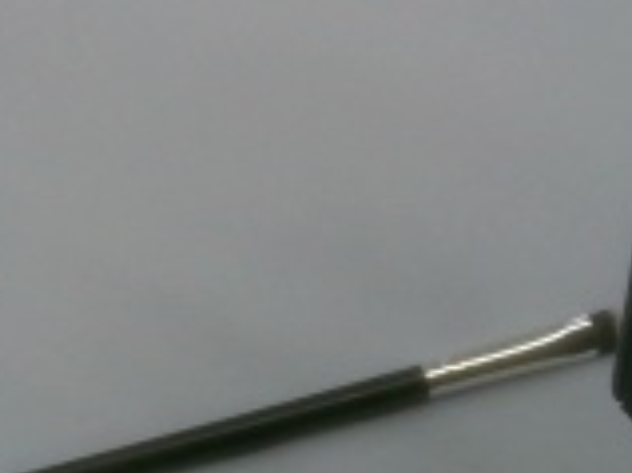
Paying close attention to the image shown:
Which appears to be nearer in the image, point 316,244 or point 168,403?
point 168,403

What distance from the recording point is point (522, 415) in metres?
0.199

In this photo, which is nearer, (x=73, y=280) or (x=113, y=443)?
(x=113, y=443)

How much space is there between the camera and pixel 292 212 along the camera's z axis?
0.233m

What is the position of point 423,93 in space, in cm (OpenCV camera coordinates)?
(3.1, -4.3, 26.3)

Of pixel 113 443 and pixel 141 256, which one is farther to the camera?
pixel 141 256

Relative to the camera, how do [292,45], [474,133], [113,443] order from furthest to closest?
[292,45] > [474,133] > [113,443]

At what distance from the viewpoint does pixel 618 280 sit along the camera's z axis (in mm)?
223

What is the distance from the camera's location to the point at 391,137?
0.823 feet

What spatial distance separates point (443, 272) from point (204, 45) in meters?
0.110

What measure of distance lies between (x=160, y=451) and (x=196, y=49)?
5.43 inches

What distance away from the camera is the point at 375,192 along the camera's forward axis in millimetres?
238

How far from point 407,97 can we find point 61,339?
0.124m

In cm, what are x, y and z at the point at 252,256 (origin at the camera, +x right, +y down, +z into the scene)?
(-1.7, 0.5, 22.4)

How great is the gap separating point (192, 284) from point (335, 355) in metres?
0.040

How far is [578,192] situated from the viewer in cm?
24.0

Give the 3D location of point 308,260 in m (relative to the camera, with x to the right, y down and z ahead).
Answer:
(-0.003, 0.006, 0.224)

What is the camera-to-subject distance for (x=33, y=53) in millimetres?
271

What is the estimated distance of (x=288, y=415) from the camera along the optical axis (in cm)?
19.1

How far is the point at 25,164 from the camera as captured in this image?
0.241 m

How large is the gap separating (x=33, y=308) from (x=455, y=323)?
0.103 meters

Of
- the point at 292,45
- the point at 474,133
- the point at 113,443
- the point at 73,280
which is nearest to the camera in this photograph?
the point at 113,443

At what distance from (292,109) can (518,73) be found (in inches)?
2.75
